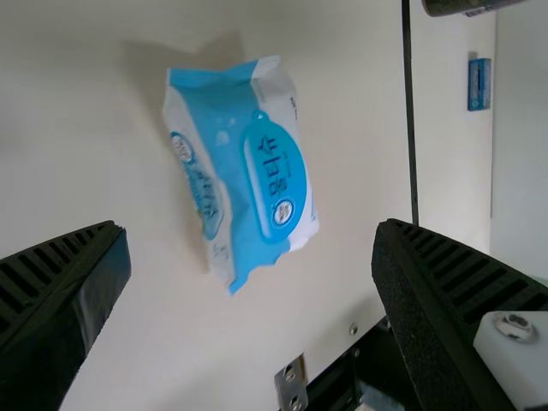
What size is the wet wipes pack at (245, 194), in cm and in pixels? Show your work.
True size ≈ 11.6 cm
Edges: (224, 71), (258, 265)
Size in the image = √((258 - 224)² + (265 - 71)²) = 197 px
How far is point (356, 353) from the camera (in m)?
0.39
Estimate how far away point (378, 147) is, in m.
0.36
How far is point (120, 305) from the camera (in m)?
0.20
